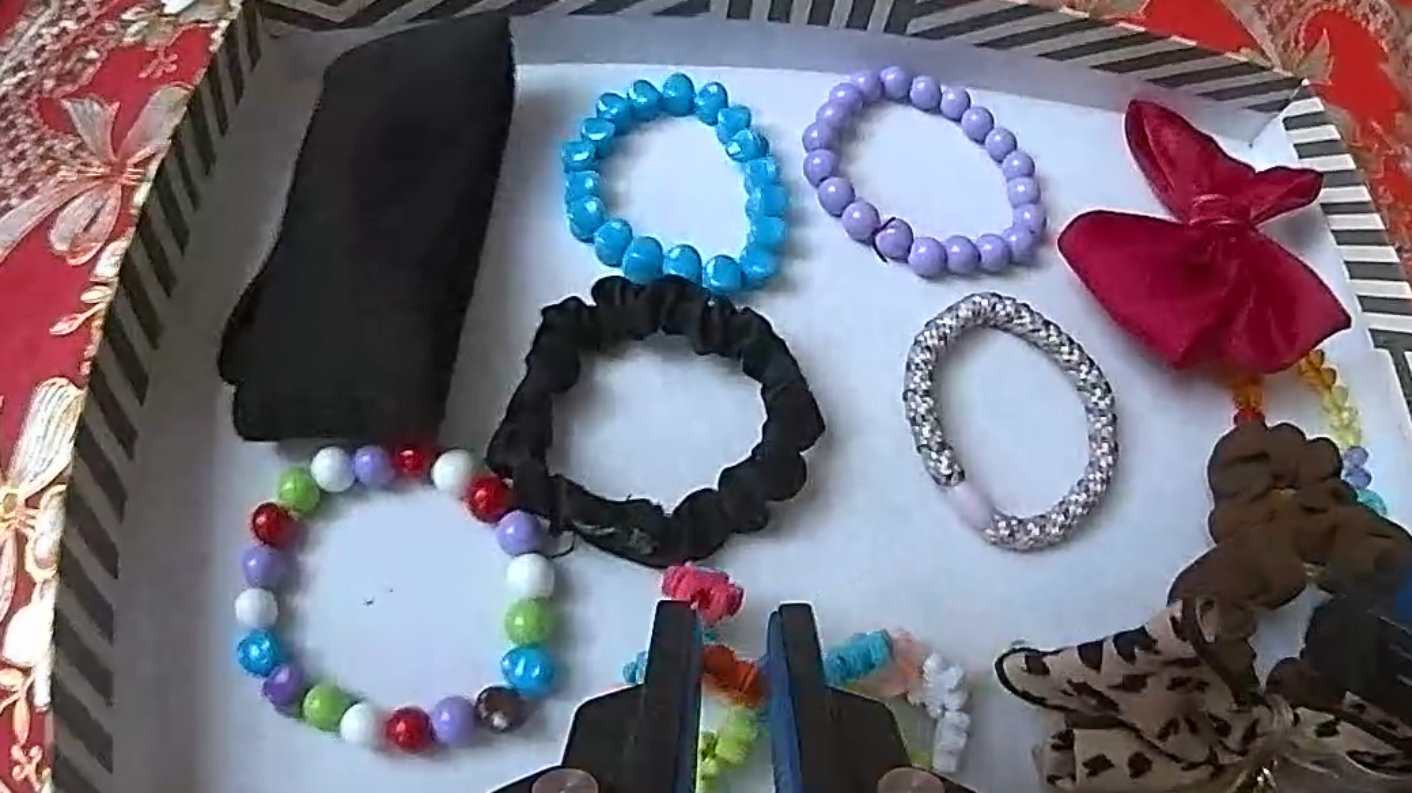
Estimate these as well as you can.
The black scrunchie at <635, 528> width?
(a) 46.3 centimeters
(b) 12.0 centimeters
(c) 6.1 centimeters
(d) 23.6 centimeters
c
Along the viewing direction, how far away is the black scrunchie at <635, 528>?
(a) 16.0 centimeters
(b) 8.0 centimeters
a
